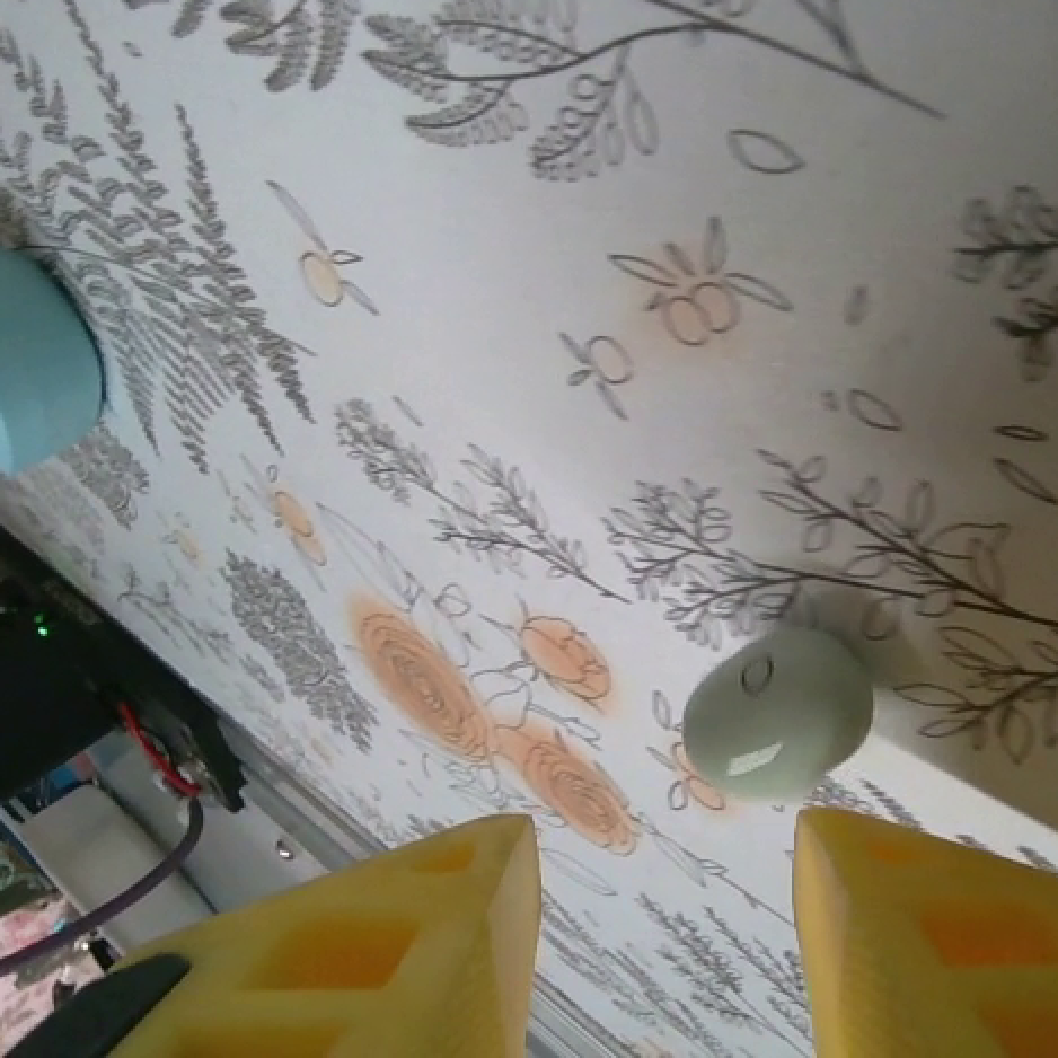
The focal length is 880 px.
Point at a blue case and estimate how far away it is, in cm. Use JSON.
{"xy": [7, 355], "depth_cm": 17.8}
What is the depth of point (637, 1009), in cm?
20.9
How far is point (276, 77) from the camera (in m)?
0.105
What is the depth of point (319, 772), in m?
0.280
